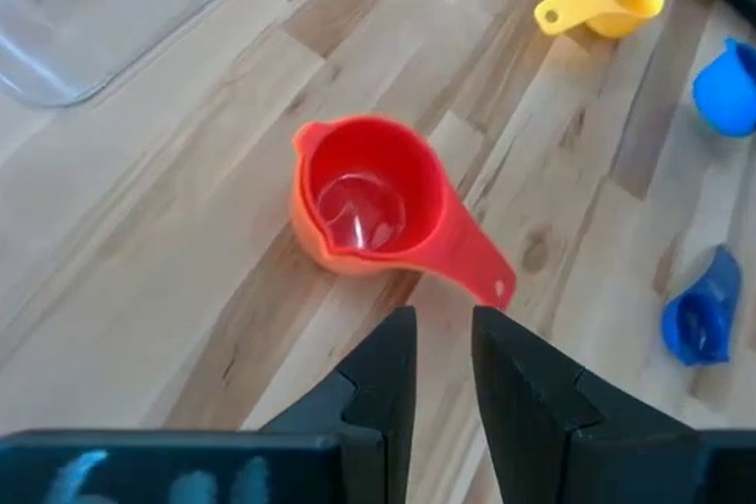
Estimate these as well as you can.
To reach the blue measuring cup at <741, 77>, which way would the handle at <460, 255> need to slide across the image, right or left? Return JSON. Answer: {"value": "right"}
With the red measuring cup at <381, 217> as reference, answer right or left: where is the blue measuring cup at <741, 77> in the image? Return JSON. Answer: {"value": "right"}
In the image, is the blue measuring cup at <741, 77> up or down from the handle? Return JSON. Answer: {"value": "up"}
In image coordinates, must the blue measuring cup at <741, 77> move up or down to reach the red measuring cup at <381, 217>? Return JSON. Answer: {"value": "down"}
